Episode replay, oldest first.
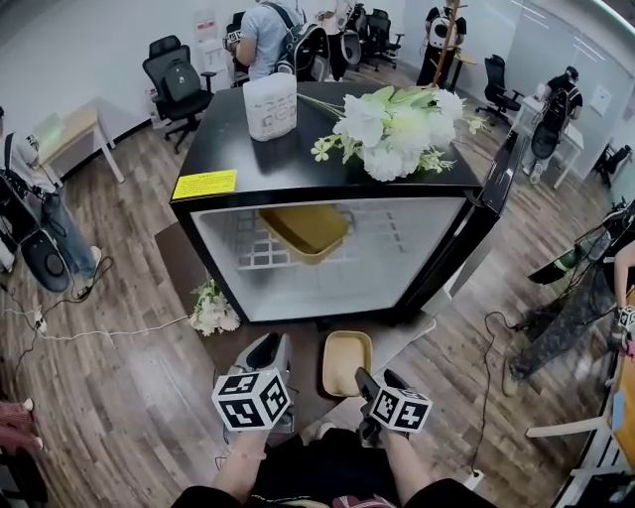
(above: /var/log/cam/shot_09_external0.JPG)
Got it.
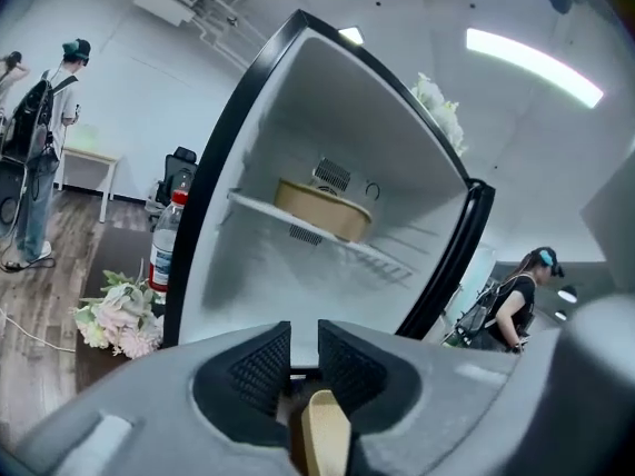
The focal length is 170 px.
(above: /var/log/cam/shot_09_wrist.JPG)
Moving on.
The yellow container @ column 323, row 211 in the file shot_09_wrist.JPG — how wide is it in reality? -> 4.9 cm
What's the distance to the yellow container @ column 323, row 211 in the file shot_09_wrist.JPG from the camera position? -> 22.5 cm
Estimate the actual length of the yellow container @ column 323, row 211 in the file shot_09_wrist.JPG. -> 15.2 cm
